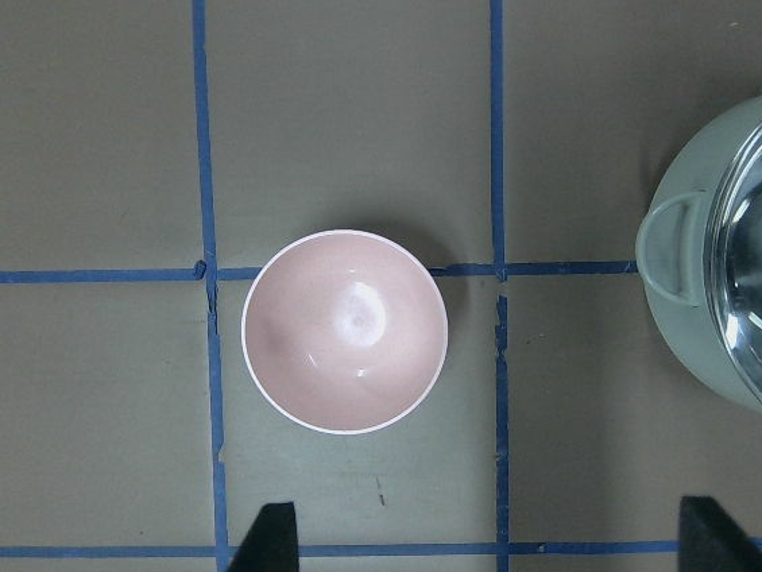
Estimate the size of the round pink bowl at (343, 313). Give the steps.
Physical size ≈ 14.9 cm
Edges: (242, 332), (447, 332)
Size in pixels = 447 − 242 = 205 px
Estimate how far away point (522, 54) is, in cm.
50.4
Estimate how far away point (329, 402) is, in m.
0.489
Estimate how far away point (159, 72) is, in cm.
50.8
